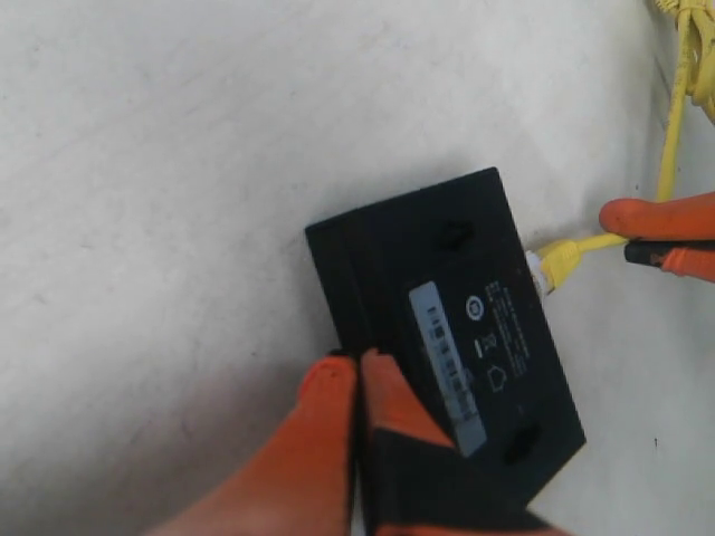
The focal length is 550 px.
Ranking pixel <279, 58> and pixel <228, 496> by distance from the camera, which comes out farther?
pixel <279, 58>

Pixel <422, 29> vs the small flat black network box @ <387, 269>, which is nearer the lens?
small flat black network box @ <387, 269>

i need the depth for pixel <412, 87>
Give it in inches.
6.7

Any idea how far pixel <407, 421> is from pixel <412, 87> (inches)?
4.5

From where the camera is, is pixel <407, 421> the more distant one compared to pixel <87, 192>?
nope

